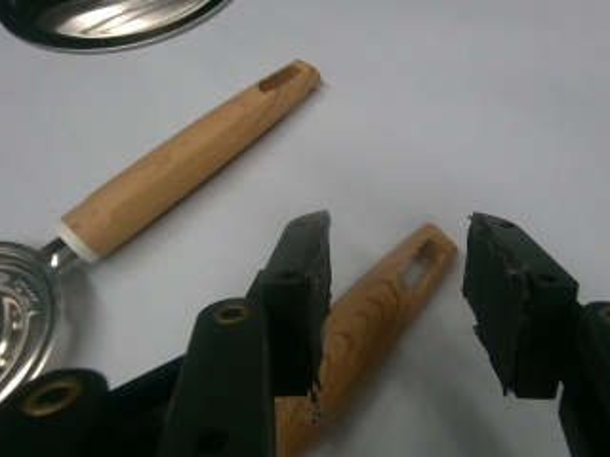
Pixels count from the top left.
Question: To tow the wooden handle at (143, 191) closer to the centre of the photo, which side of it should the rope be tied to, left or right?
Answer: Right

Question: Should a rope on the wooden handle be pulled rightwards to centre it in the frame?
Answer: Yes

